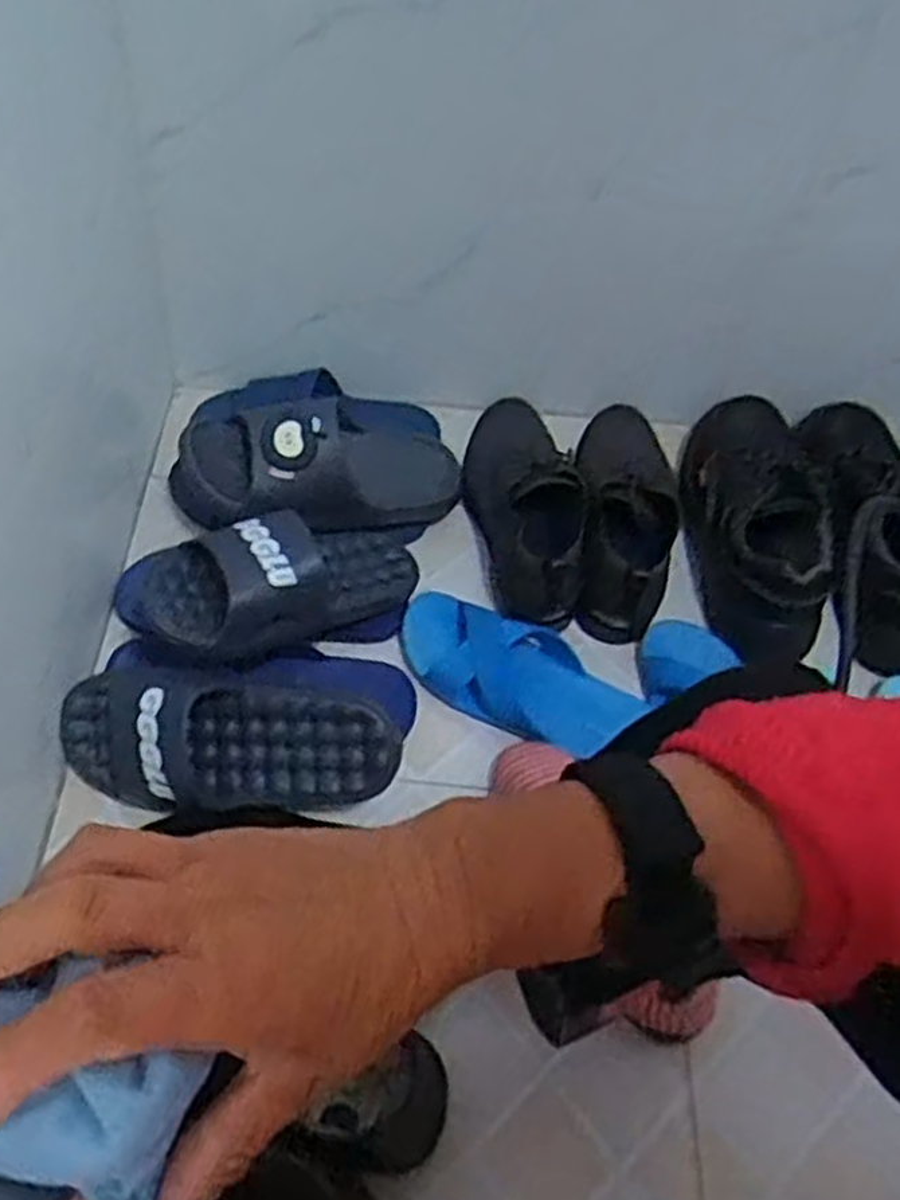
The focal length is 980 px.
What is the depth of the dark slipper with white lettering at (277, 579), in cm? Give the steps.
Edge pixels: (147, 631), (405, 546)
Actual size ≈ 23.2 cm
Size in the image = √((405 - 147)² + (631 - 546)²) = 272 px
Depth = focal length · actual size / size in the image = 980 · 23.2 / 272 = 83.6 cm
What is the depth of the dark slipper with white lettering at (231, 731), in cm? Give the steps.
Edge pixels: (59, 729), (399, 768)
Actual size ≈ 27.0 cm
Size in the image = √((399 - 59)² + (768 - 729)²) = 342 px
Depth = focal length · actual size / size in the image = 980 · 27.0 / 342 = 77.4 cm
